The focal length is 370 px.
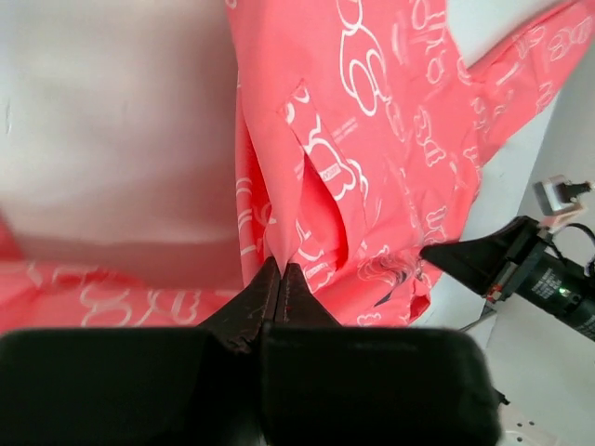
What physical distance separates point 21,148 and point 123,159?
58mm

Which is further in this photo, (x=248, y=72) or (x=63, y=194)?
(x=63, y=194)

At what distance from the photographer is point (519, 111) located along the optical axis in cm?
52.4

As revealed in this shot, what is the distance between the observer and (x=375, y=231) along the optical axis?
307 millimetres

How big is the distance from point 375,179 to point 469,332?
653 mm

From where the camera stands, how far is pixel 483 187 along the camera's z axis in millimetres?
599

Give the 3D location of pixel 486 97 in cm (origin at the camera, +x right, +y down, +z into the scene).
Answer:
(24.6, -16.8, 47.0)

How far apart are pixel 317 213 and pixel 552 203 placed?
1.096 feet

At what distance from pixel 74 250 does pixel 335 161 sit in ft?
0.638

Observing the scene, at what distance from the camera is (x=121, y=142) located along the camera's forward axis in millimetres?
251

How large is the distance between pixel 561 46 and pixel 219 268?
0.581m

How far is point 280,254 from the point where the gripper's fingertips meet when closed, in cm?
0.7

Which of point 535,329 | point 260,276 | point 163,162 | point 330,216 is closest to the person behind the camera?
point 260,276

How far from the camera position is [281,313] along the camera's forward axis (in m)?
0.090

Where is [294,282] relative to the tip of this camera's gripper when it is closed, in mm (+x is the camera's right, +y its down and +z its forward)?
(5, 1, -36)

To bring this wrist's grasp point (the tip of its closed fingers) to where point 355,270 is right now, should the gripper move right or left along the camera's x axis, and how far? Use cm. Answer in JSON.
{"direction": "right", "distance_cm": 5.1}

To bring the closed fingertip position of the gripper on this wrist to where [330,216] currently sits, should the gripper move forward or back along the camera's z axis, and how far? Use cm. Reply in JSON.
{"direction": "forward", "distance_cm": 6.3}

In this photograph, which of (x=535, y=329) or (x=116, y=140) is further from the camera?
(x=535, y=329)

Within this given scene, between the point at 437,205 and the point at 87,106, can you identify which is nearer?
the point at 87,106

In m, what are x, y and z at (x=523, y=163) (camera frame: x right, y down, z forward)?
(0.414, -0.114, 0.661)

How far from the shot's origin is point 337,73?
219 millimetres

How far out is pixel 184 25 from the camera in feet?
0.816

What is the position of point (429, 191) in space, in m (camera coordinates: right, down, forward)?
(0.151, -0.040, 0.417)

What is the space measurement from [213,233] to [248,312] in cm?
24.0

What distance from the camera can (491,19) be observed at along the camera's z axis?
45.1cm

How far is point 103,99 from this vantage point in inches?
9.28

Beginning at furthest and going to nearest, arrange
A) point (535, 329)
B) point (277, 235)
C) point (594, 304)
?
point (535, 329) → point (594, 304) → point (277, 235)
